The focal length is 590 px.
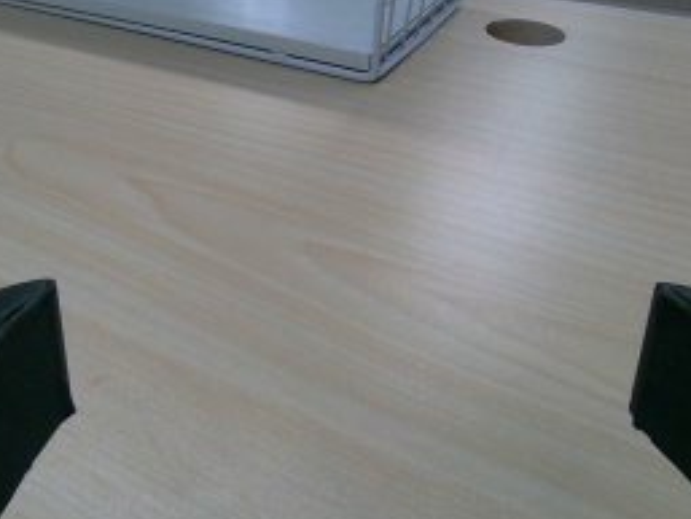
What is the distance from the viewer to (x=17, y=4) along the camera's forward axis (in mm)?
393

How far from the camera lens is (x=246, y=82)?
31.4cm

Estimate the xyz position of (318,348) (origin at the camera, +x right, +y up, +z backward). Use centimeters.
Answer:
(-0.8, -2.7, -17.6)

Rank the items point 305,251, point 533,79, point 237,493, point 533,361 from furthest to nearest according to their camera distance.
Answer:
point 533,79 > point 305,251 > point 533,361 > point 237,493

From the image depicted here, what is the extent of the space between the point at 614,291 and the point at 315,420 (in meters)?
0.111

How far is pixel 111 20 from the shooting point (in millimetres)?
367

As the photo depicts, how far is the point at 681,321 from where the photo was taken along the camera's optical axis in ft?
0.283

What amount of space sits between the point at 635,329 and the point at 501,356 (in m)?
0.046

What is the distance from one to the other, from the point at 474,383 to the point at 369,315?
0.124 ft

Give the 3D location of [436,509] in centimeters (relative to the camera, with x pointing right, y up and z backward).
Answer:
(2.1, -5.9, -14.1)

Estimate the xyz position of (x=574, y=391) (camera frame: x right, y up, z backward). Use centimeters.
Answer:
(6.3, -3.7, -17.0)

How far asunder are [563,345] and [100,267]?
153mm

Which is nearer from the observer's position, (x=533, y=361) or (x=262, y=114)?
(x=533, y=361)

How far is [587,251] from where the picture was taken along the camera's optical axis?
0.217m

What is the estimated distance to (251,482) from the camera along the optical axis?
0.142m

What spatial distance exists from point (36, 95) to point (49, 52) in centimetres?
6.0

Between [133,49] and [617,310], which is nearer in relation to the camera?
[617,310]

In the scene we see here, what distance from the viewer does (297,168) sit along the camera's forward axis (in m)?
0.251

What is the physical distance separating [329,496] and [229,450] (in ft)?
0.092

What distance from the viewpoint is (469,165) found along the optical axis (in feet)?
0.848

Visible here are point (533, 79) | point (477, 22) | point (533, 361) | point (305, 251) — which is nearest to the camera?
point (533, 361)

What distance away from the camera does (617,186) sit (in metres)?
0.250

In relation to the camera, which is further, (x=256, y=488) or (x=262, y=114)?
(x=262, y=114)
